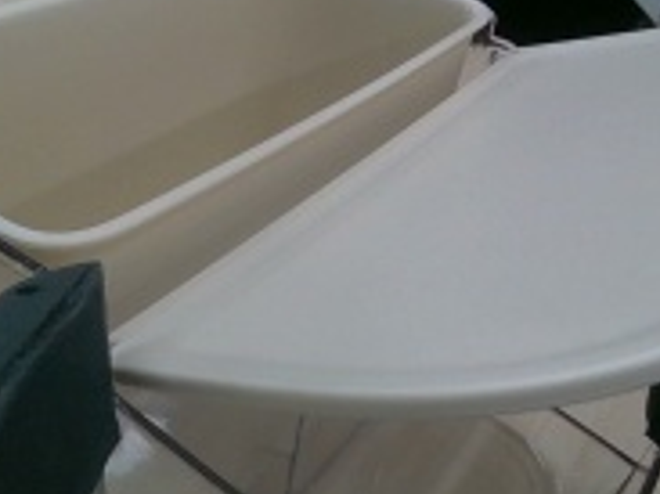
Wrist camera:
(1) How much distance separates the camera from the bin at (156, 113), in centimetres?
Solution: 21.5 centimetres
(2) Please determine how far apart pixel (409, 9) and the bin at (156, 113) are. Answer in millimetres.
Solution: 78 millimetres
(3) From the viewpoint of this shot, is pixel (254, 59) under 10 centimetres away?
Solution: Nope
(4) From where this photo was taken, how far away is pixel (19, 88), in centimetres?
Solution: 17.5 centimetres
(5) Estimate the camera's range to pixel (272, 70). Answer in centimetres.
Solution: 24.1 centimetres
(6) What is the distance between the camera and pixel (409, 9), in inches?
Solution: 8.9 inches
